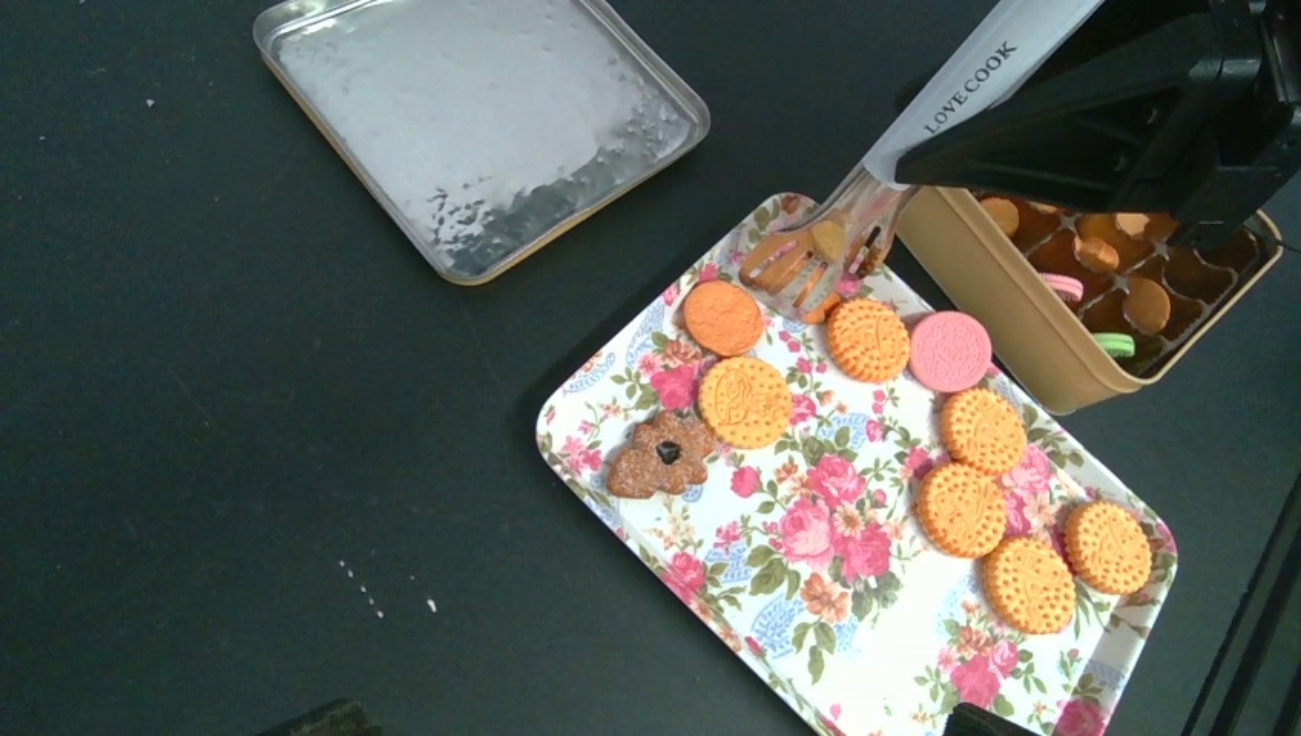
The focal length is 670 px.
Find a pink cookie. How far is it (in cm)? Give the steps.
Location: (950, 353)
Opposite edges: (910, 351), (990, 351)
Size in pixels = 990 − 910 = 80 px
True size ≈ 4.4 cm
Distance = focal length × true size / size in pixels = 670 × 4.4 / 80 = 36.9 cm
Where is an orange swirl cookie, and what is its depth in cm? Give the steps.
Location: (743, 387)
Opposite edges: (700, 403), (790, 403)
Size in pixels = 790 − 700 = 90 px
True size ≈ 4.7 cm
Distance = focal length × true size / size in pixels = 670 × 4.7 / 90 = 35.0 cm
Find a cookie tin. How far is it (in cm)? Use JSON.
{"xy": [499, 108], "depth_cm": 36.6}
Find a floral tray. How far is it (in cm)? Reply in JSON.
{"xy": [787, 548], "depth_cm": 31.9}
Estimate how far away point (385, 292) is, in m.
0.321
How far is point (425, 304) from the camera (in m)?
0.323
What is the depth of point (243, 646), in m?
0.260
